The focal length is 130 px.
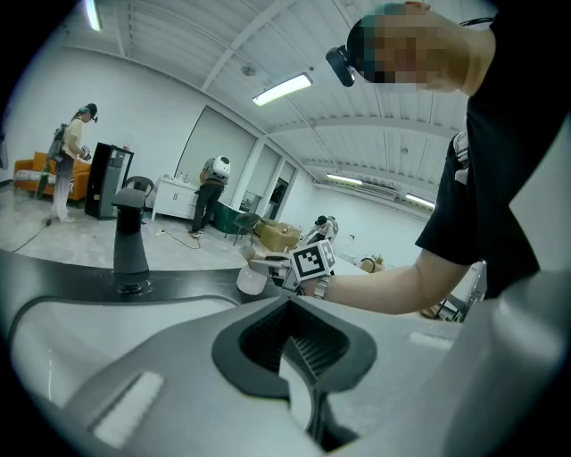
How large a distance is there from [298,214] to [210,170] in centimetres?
323.7

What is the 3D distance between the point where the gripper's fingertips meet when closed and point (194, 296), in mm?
261

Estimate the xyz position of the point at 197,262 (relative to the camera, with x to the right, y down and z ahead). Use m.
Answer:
(-1.110, 0.401, 1.466)

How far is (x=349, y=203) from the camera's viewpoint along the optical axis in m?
4.295

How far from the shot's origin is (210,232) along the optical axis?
8.221 ft

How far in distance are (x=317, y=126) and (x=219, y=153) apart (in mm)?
2230

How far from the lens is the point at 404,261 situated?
10.537ft

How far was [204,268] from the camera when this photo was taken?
1.450 m

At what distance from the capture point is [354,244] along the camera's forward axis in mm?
4101

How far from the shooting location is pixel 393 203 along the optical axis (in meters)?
3.378

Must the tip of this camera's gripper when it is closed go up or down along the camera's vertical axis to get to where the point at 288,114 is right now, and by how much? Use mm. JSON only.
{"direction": "up", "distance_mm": 2434}

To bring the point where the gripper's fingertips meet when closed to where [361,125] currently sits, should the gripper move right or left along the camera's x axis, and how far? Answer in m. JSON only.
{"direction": "right", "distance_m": 1.120}

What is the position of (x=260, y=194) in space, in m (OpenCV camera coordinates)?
(-0.823, -1.099, 3.941)

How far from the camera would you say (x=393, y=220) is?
3502mm

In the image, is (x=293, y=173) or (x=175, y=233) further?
(x=293, y=173)

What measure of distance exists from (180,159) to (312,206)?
4280mm

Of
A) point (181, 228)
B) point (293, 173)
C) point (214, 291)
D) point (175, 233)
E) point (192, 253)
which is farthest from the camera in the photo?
point (293, 173)

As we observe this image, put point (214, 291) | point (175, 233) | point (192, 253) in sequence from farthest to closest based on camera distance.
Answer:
point (175, 233), point (192, 253), point (214, 291)

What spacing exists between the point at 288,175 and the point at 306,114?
2220 millimetres

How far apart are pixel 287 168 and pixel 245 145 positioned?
1523mm

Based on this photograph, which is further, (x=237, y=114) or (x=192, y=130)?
(x=237, y=114)

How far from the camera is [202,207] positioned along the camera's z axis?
2.050m

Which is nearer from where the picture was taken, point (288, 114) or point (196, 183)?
point (288, 114)

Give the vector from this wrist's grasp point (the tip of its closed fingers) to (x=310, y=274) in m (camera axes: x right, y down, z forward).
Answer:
(0.037, 0.031, 0.139)

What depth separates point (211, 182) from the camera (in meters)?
2.026

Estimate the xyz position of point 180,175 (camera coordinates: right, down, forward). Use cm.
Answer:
(-211.8, -109.7, 215.8)

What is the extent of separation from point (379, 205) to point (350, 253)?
5.912ft
